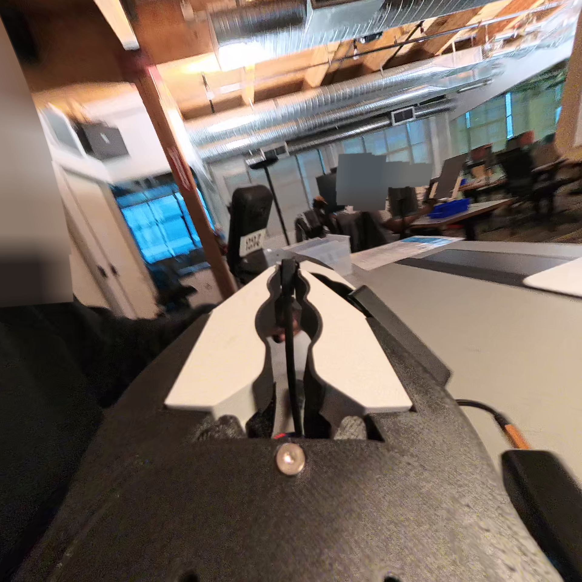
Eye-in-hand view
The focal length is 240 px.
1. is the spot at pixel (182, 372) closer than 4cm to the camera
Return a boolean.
False
